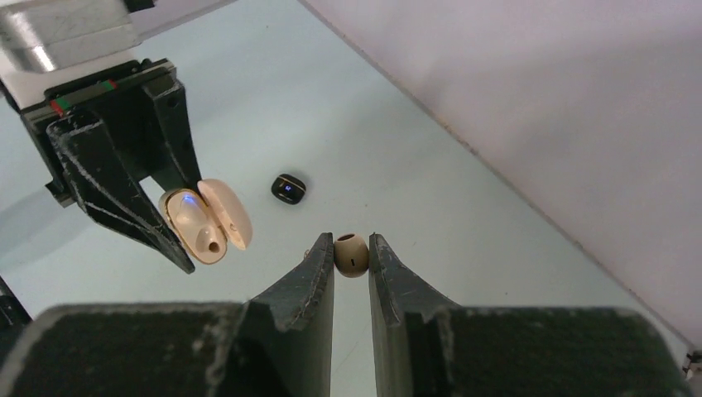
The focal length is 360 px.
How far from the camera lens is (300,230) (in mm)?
578

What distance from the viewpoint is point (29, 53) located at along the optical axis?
0.147 meters

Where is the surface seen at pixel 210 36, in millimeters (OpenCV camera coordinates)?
(-288, -328, 709)

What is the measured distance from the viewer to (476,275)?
1.992 ft

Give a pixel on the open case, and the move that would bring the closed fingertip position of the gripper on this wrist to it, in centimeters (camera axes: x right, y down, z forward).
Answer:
[205,219], offset (-9.3, -0.5, 7.4)

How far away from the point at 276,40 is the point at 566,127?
0.576 m

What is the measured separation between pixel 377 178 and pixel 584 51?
1.187ft

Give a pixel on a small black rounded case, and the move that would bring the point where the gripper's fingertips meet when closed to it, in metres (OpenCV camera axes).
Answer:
[289, 188], offset (-0.105, -0.037, 0.434)

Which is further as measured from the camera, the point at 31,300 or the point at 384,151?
the point at 384,151

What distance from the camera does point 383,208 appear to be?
62.6 cm

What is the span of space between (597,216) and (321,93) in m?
0.555

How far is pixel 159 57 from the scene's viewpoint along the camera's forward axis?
2.178 feet

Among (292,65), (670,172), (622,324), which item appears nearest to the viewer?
(622,324)

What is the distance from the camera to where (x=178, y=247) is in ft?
0.775

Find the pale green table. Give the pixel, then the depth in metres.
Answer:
(248, 99), 0.665 metres

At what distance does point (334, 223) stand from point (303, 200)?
0.065 m

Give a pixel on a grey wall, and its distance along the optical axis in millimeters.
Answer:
(538, 107), 584 millimeters

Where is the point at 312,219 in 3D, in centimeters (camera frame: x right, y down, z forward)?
(-6.9, 3.2, 58.9)

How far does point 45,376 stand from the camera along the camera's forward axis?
31 mm

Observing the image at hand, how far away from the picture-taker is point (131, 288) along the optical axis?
0.492 meters

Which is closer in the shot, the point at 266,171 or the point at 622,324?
the point at 622,324
